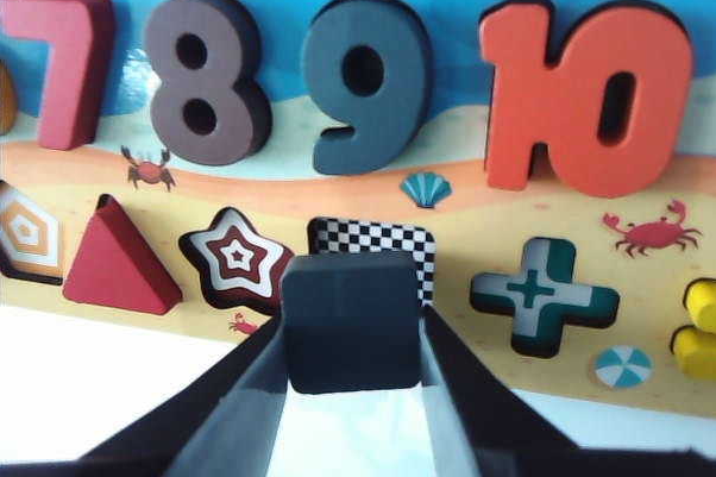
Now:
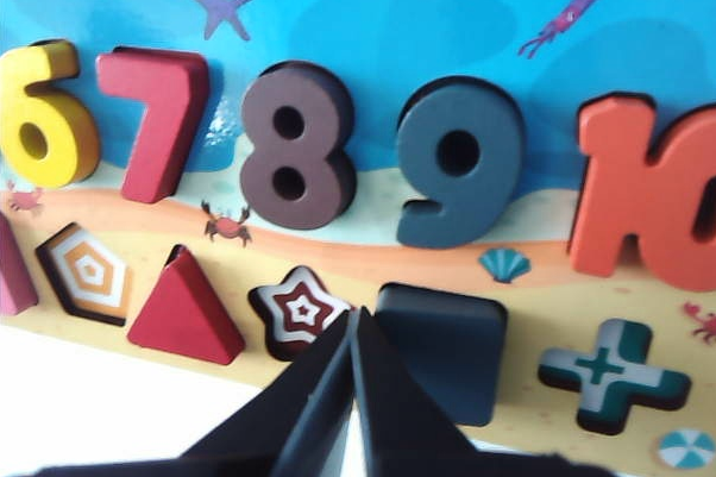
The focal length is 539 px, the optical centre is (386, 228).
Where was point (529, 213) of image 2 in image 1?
[444, 133]
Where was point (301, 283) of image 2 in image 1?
[232, 227]
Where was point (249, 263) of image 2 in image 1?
[175, 209]
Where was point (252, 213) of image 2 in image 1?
[172, 155]
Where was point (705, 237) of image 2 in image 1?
[612, 140]
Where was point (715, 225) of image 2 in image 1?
[622, 126]
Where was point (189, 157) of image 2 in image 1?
[103, 101]
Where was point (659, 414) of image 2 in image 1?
[591, 333]
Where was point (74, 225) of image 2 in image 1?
[2, 183]
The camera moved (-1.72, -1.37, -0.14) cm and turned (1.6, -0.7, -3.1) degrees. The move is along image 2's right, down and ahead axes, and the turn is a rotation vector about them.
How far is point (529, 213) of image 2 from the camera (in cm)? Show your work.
In image 1: (444, 133)
Lens distortion: small
Without the rotation = (444, 133) rotated by (-1.6, 0.7, 3.1) degrees = (455, 152)
Parallax in x = 455 - 529 = -74 px
Pixels from centre = 455 - 386 = 69 px
Depth = (focal length × move right - pixels from centre × move ahead) / parallax = (539 × (-1.72) - 69 × (-0.14)) / (-74) = (-927.08 - (-9.66)) / (-74) = -917.42 / (-74) = 12.4 cm
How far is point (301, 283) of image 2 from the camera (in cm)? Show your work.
In image 1: (232, 227)
Lens distortion: small
Without the rotation = (232, 227) rotated by (-1.6, 0.7, 3.1) degrees = (239, 234)
Parallax in x = 239 - 301 = -62 px
Pixels from centre = 239 - 386 = -147 px
Depth = (focal length × move right - pixels from centre × move ahead) / parallax = (539 × (-1.72) - (-147) × (-0.14)) / (-62) = (-927.08 - 20.58) / (-62) = -947.66 / (-62) = 15.3 cm
